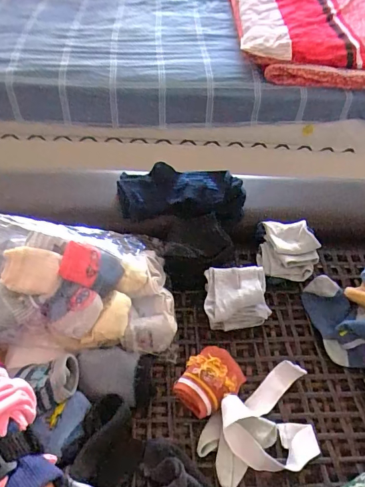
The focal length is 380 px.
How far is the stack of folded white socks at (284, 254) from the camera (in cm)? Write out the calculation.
Edges: (256, 256), (319, 256)
True size ≈ 11.3 cm
Size in the image = 319 - 256 = 63 px
Depth = focal length · true size / size in the image = 380 · 11.3 / 63 = 68.2 cm
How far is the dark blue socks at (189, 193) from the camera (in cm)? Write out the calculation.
Edges: (116, 191), (246, 195)
True size ≈ 24.2 cm
Size in the image = √((246 - 116)² + (195 - 191)²) = 130 px
Depth = focal length · true size / size in the image = 380 · 24.2 / 130 = 70.7 cm
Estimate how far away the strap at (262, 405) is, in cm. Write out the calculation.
Edges: (279, 363), (279, 471)
True size ≈ 14.8 cm
Size in the image = 471 - 363 = 108 px
Depth = focal length · true size / size in the image = 380 · 14.8 / 108 = 52.1 cm
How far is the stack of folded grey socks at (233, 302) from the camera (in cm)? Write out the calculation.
Edges: (204, 310), (271, 311)
True size ≈ 11.0 cm
Size in the image = √((271 - 204)² + (311 - 310)²) = 67 px
Depth = focal length · true size / size in the image = 380 · 11.0 / 67 = 62.4 cm
